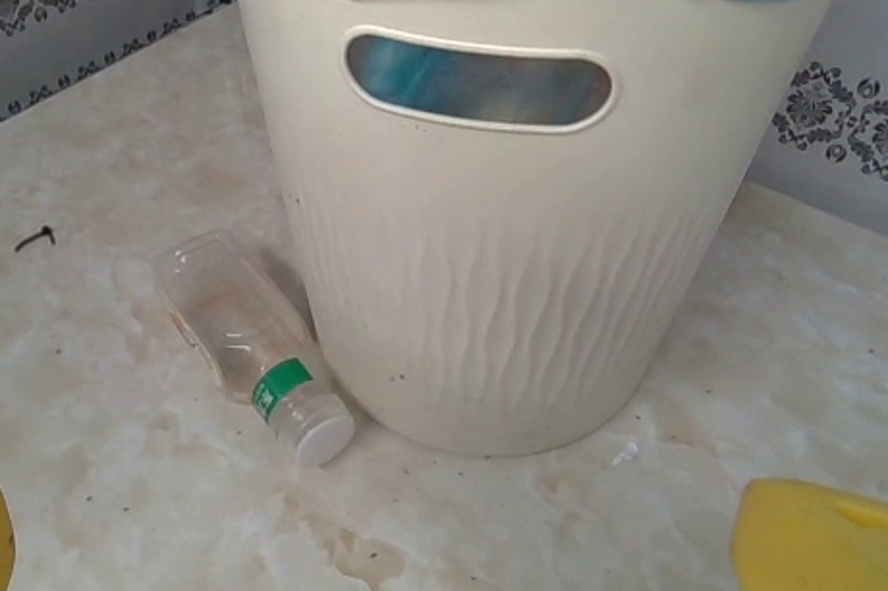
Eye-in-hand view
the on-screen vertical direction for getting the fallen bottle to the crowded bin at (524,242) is up
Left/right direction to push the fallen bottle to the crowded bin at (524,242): right.
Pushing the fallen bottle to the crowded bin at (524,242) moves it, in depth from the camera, closer
